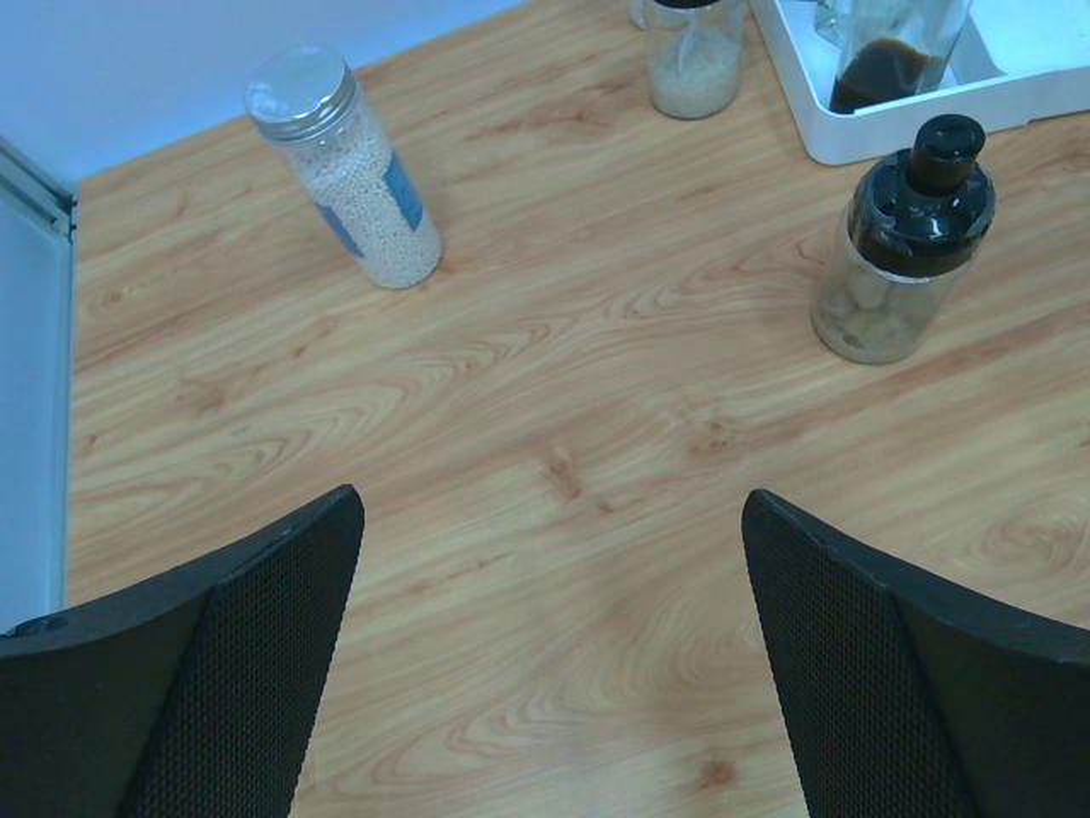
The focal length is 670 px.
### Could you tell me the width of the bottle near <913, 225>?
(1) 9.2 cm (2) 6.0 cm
(2)

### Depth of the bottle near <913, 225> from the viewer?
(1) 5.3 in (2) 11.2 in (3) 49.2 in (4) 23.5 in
(2)

